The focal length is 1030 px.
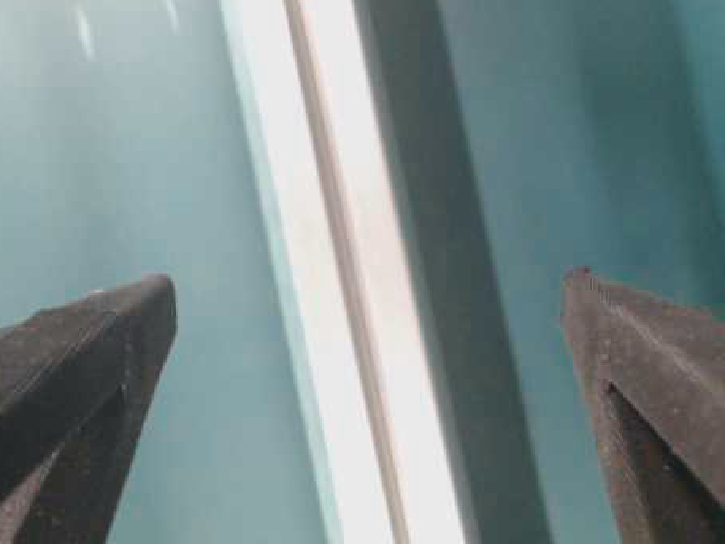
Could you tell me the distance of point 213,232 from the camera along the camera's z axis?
329mm

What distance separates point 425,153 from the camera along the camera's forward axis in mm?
321

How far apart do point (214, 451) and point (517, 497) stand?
0.312ft

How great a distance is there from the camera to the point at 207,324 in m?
0.33

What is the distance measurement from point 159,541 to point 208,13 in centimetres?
17.0

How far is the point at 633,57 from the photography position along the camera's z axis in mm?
315

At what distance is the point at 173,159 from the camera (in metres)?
0.33

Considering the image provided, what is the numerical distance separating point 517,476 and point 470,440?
18mm

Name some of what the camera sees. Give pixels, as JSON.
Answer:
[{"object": "rail", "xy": [345, 281]}]

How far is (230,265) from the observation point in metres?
0.33

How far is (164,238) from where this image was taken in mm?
331

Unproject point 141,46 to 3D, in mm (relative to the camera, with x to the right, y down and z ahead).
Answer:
(-72, -74, 336)

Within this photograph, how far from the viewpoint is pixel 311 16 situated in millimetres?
296

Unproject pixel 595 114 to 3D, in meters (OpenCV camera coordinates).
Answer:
(0.071, -0.048, 0.315)

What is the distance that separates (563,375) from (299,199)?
0.315ft
